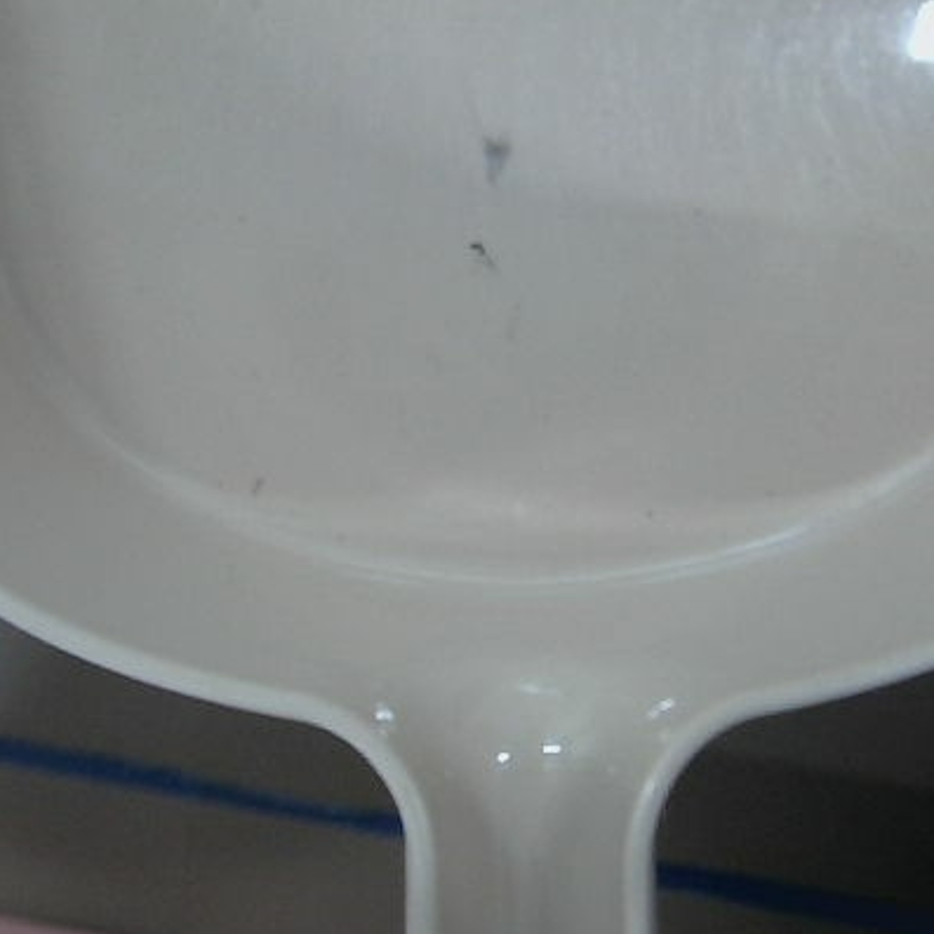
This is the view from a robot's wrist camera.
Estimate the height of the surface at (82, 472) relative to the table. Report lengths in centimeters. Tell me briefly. Relative to the table, the height of the surface at (82, 472) is 17 cm.
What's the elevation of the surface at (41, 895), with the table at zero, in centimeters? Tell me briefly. The surface at (41, 895) is 0 cm above the table.
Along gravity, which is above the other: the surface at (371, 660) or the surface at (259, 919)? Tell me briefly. Of the surface at (371, 660) and the surface at (259, 919), the surface at (371, 660) is higher.
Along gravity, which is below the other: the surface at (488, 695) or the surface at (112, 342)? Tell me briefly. Of the surface at (488, 695) and the surface at (112, 342), the surface at (112, 342) is lower.
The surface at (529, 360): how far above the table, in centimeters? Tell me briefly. The surface at (529, 360) is 16 cm above the table.
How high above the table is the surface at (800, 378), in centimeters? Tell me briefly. Measured up from the table, the surface at (800, 378) is at 16 cm.
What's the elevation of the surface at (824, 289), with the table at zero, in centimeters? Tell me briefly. Relative to the table, the height of the surface at (824, 289) is 16 cm.
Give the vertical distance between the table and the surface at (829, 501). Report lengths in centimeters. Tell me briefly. Relative to the table, the height of the surface at (829, 501) is 17 cm.
